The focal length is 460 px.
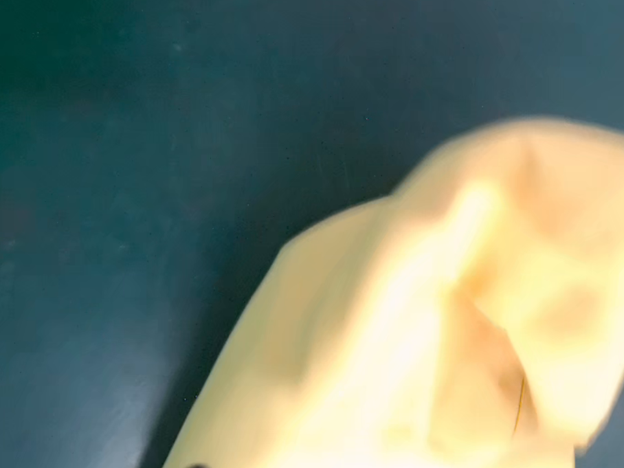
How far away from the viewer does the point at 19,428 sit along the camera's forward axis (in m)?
0.20

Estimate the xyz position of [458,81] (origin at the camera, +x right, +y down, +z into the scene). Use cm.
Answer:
(7.2, -7.0, 21.6)

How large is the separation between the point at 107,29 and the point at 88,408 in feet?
0.43

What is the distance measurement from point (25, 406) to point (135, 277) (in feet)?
0.18

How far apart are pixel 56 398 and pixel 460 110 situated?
201mm

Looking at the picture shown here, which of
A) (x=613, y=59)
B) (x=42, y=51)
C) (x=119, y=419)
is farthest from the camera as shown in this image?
(x=613, y=59)

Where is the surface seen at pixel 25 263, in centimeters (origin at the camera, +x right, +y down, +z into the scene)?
(-9.5, 1.0, 19.0)

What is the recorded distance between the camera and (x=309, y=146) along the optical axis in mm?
205

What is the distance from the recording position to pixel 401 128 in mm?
213

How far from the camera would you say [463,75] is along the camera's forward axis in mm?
216

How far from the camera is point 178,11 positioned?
0.19 m

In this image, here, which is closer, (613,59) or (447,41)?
(447,41)

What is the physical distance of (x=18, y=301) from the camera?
0.629ft

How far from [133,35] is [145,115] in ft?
0.09

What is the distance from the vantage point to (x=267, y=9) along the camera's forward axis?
19.5 cm

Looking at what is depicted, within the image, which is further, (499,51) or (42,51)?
(499,51)

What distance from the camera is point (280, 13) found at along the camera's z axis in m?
0.20

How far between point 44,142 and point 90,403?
0.299 ft

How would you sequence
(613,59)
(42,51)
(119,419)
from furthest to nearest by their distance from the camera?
(613,59)
(119,419)
(42,51)

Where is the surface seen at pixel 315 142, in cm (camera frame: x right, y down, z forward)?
(0.4, -3.7, 20.6)

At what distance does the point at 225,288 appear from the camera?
0.21 m

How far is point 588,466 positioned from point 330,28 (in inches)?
11.69

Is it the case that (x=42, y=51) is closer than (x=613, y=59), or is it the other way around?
(x=42, y=51)
